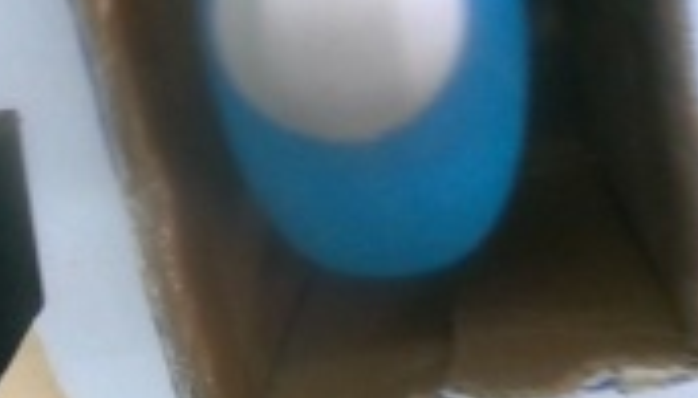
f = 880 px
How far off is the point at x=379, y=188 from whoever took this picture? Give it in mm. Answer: Approximately 134 millimetres
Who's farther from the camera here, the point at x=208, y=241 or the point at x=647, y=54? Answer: The point at x=208, y=241
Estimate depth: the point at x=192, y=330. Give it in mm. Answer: Approximately 169 millimetres
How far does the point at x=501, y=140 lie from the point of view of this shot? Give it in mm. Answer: Approximately 143 millimetres
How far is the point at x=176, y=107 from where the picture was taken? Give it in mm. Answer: Approximately 173 millimetres
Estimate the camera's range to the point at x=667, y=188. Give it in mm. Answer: Approximately 155 millimetres
